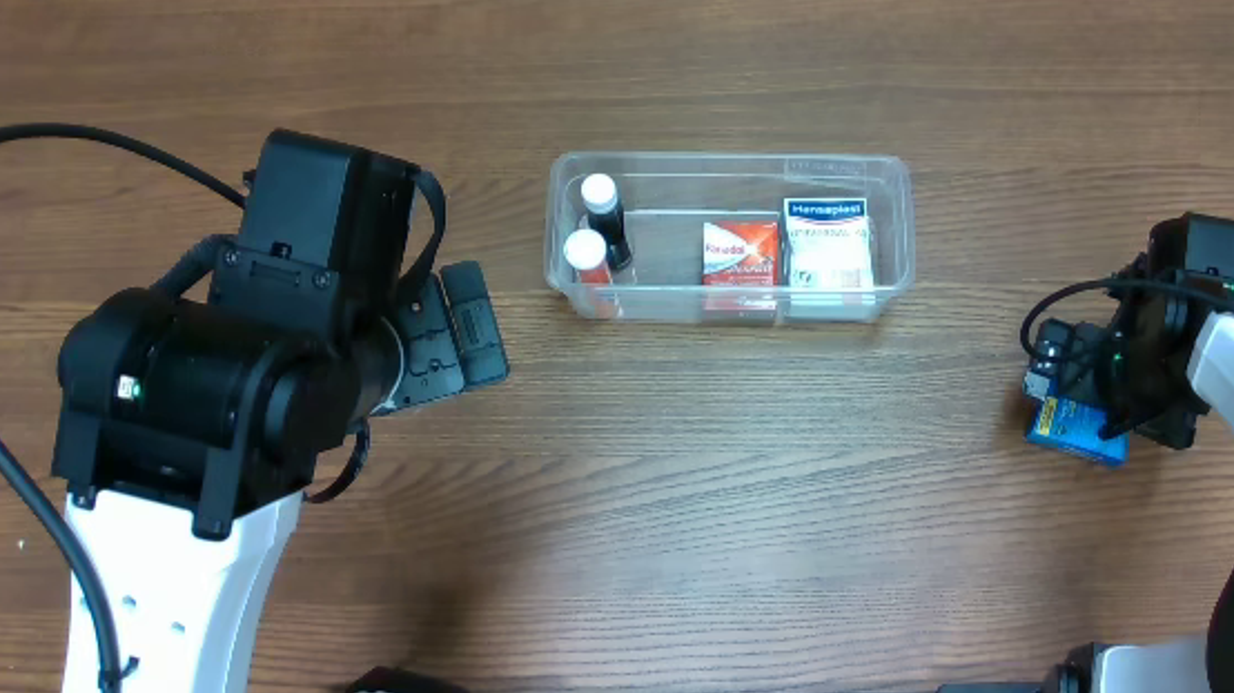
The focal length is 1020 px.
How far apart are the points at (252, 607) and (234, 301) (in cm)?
11.6
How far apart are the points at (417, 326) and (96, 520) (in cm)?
19.8
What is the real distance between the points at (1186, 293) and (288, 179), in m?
0.543
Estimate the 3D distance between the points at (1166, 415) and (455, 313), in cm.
56.9
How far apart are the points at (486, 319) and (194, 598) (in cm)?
22.9
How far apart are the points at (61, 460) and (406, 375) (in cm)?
19.0
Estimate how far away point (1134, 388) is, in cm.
75.3
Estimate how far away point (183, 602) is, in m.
0.341
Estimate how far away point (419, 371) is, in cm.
52.0
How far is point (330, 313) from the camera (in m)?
0.391
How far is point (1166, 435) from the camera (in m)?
0.804
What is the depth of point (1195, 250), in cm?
71.0
